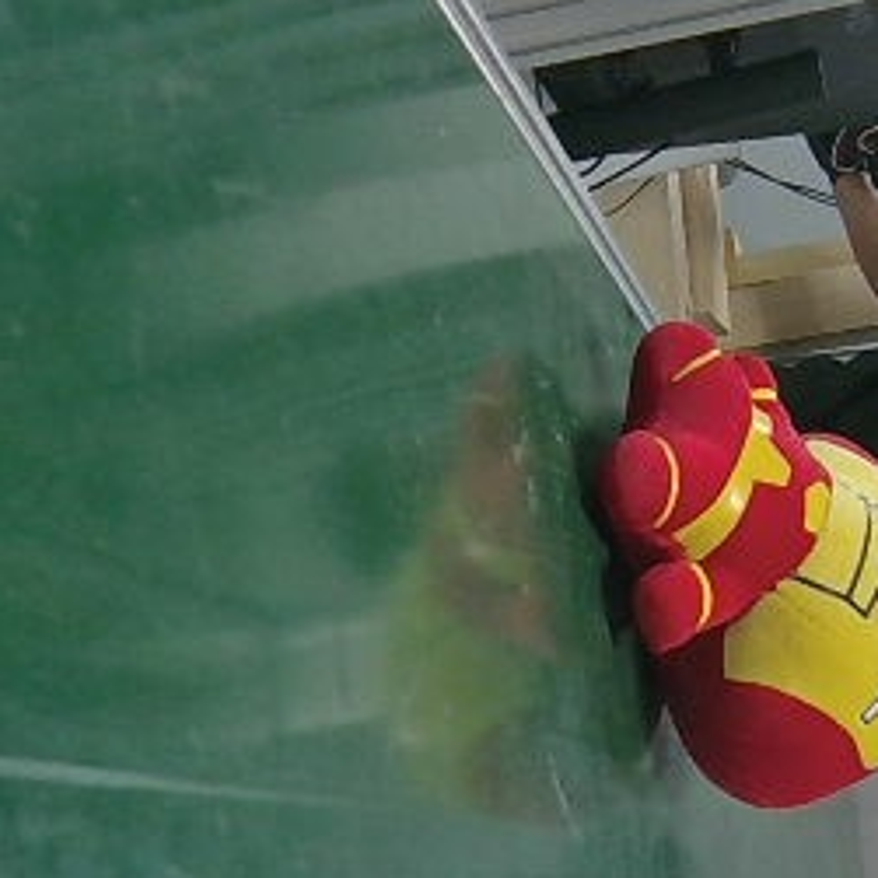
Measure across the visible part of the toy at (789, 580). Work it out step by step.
Physical size ≈ 18.9 cm
Endpoints: (689, 323), (865, 776)
Size in pixels = √((865 − 689)² + (776 − 323)²) = 486 px
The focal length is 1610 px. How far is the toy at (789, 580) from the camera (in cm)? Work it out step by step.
Distance = focal length × physical size / size in pixels = 1610 × 18.9 / 486 = 62.6 cm
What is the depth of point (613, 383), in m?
0.63
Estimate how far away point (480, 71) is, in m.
0.47
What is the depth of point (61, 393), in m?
0.22
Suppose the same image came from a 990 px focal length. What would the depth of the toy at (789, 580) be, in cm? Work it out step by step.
Distance = focal length × physical size / size in pixels = 990 × 18.9 / 486 = 38.5 cm
